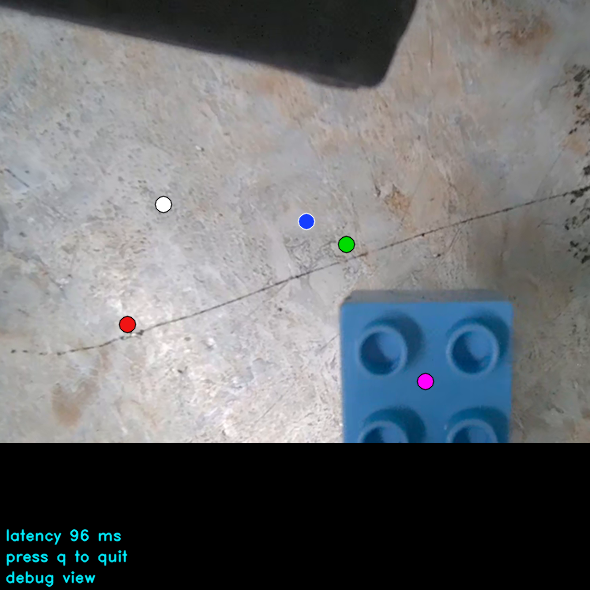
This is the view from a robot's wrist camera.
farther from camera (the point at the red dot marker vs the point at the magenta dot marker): the point at the red dot marker
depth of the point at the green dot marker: 0.171 metres
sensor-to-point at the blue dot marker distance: 0.174 metres
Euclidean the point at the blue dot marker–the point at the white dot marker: 0.044 metres
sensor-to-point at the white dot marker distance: 0.182 metres
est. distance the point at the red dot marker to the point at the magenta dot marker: 0.122 metres
